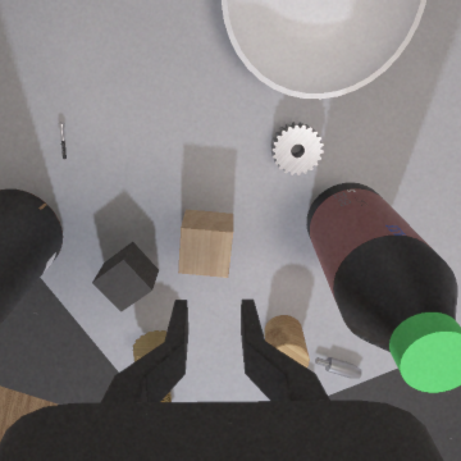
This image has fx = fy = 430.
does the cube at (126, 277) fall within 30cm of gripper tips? Yes.
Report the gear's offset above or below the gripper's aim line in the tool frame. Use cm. 3.9 up
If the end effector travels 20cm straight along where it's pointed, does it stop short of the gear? No.
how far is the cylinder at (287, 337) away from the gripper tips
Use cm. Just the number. 14.2
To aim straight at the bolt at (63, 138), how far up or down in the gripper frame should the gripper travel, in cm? 4.6 up
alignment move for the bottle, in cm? 7.9 to the right, 1.1 up
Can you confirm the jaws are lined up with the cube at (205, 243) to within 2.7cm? Yes.
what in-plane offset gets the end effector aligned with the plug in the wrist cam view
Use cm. 10.2 to the right, 13.5 down
